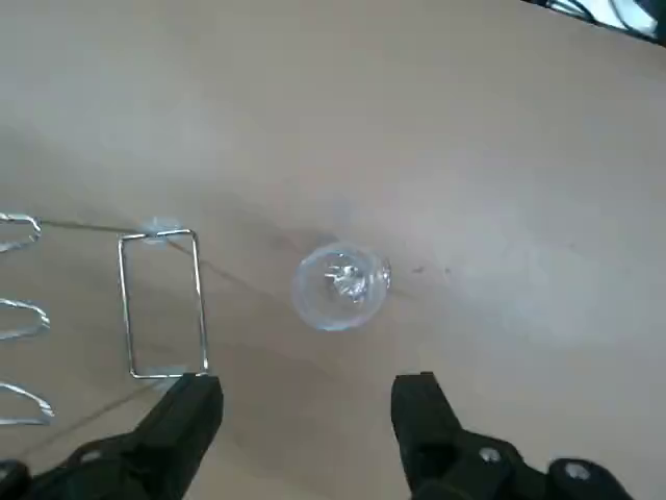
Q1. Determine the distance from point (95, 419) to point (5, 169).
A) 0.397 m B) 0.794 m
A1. A

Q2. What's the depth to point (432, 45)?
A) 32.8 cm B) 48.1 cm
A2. B

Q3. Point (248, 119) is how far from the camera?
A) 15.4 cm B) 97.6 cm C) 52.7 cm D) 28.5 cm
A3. C

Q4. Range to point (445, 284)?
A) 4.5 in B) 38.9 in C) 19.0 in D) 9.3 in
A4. C

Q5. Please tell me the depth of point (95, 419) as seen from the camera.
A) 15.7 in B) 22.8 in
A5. B

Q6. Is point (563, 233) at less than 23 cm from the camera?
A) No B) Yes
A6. A

